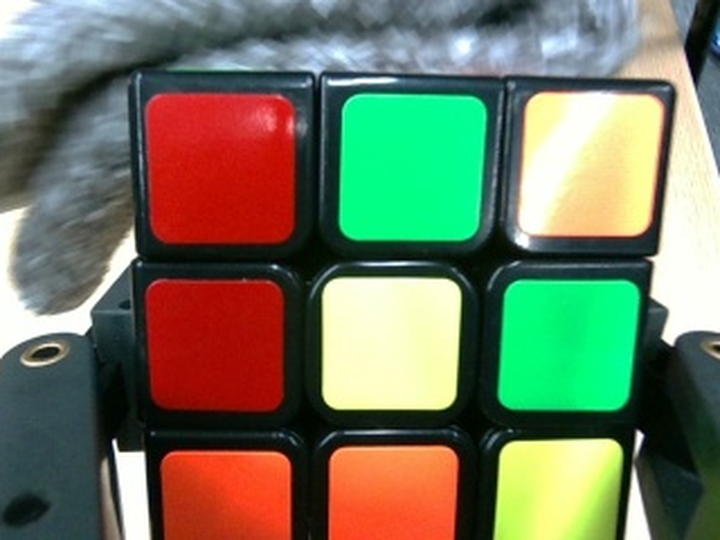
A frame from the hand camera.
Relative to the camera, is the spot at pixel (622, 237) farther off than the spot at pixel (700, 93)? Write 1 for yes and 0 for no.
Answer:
0
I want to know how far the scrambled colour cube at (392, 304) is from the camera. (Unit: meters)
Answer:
It's 0.070 m away.
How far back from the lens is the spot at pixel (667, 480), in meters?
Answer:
Estimated at 0.074 m.
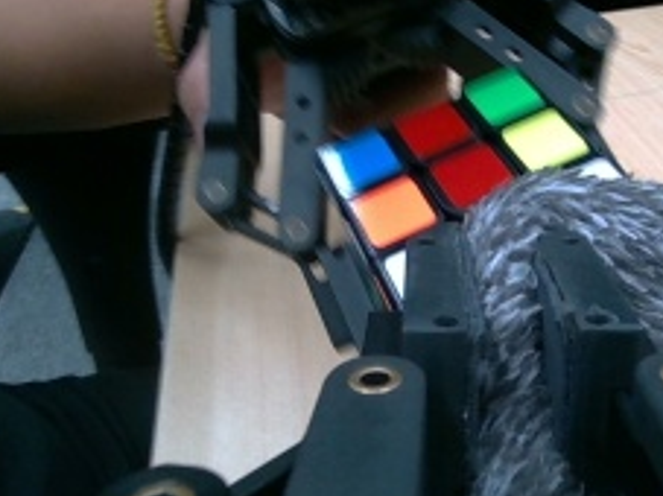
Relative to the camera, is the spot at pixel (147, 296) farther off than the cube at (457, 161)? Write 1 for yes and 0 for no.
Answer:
1
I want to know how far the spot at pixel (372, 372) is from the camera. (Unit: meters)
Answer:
It's 0.071 m away.
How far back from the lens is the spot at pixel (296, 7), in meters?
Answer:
Estimated at 0.161 m.
